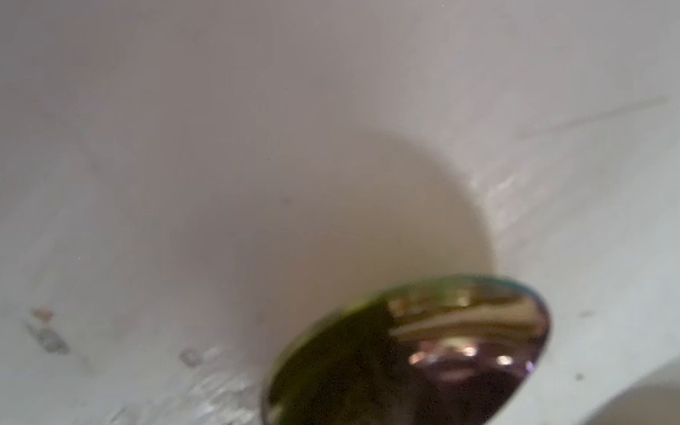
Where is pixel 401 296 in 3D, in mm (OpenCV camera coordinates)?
(8, 11, 67)

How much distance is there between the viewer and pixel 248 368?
0.234 feet

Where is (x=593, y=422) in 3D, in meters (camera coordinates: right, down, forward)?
(0.043, 0.033, 0.082)

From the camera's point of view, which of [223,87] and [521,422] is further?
[521,422]

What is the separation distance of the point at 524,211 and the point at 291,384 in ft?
0.130

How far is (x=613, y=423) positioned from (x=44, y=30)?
97 mm

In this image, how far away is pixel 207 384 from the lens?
0.072 metres

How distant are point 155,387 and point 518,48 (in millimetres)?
64

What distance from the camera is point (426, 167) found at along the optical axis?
60mm

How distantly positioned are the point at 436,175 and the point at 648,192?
0.093ft

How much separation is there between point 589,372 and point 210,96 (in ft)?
0.223

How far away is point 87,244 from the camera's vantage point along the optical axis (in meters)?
0.061

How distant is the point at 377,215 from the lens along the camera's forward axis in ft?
0.205

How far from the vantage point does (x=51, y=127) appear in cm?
5.4

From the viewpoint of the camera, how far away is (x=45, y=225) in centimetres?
5.9

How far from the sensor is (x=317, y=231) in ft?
0.206

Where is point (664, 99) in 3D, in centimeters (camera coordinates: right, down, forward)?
(3.9, -1.2, 5.9)

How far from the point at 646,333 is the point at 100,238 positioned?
78mm

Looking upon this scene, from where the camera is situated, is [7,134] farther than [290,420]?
No

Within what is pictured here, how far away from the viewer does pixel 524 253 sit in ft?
0.219
